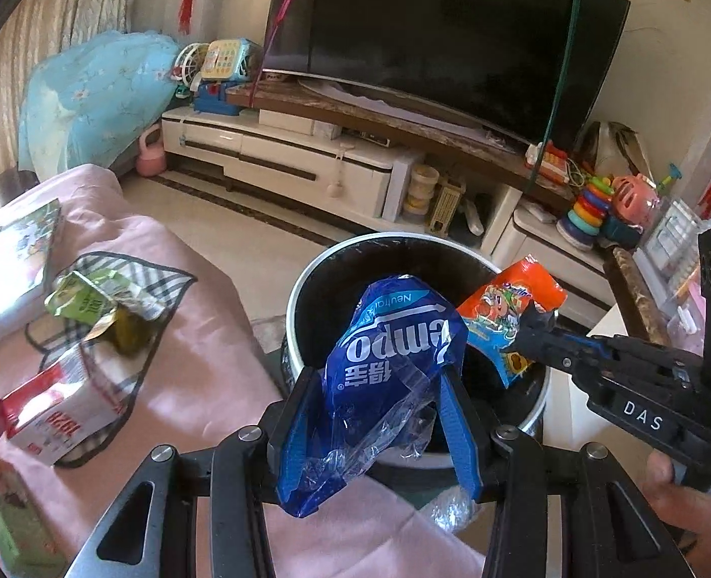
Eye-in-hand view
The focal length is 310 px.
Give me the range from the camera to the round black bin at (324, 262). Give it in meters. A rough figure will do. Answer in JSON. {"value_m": 0.23}
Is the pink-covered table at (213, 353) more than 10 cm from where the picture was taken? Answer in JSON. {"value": true}
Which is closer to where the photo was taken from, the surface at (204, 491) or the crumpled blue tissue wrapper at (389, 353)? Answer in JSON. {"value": "surface at (204, 491)"}
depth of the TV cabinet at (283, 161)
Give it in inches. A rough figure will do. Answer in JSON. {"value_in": 37}
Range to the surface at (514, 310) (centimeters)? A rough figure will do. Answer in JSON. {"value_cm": 17}
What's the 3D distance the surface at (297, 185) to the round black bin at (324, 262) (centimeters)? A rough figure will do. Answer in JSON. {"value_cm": 84}
